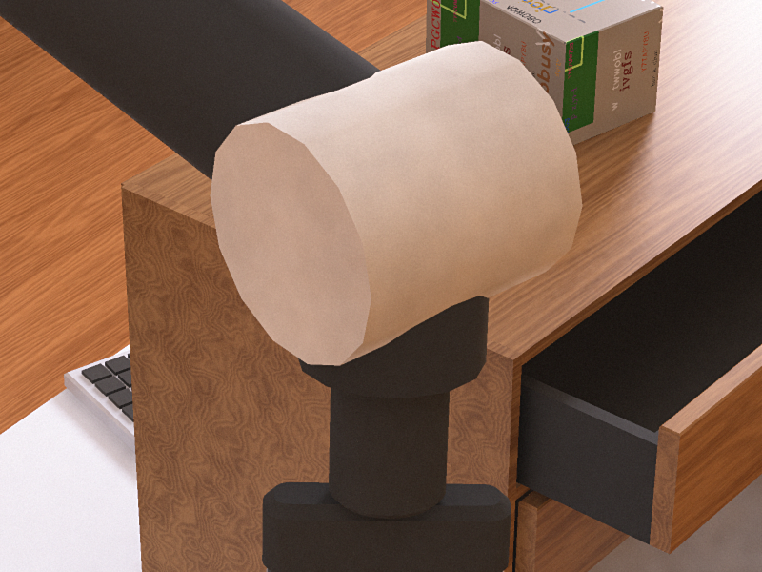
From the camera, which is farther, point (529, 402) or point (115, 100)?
point (529, 402)

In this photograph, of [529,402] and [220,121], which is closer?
[220,121]

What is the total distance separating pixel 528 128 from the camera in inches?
39.59

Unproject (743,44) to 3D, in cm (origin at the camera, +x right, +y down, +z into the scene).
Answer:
(22.1, -14.7, 154.1)

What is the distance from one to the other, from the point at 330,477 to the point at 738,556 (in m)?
0.512

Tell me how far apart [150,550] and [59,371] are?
1429 mm

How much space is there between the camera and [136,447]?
148.0cm

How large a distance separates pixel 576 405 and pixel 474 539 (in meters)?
0.197

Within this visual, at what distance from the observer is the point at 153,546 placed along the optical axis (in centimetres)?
151.2

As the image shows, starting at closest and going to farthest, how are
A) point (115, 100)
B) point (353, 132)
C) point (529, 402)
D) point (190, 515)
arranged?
point (353, 132) → point (115, 100) → point (529, 402) → point (190, 515)

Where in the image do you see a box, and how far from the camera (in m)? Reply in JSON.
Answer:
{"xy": [568, 51], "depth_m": 1.394}

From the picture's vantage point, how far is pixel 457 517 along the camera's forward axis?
3.507ft

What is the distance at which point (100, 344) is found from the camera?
9.748 ft

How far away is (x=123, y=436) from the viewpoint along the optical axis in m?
1.763

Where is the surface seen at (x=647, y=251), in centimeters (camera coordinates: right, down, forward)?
(14.1, -1.8, 133.6)

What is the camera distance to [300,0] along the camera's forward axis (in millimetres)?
3755

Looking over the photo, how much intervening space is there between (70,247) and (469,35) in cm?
175.8

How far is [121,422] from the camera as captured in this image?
1.764 m
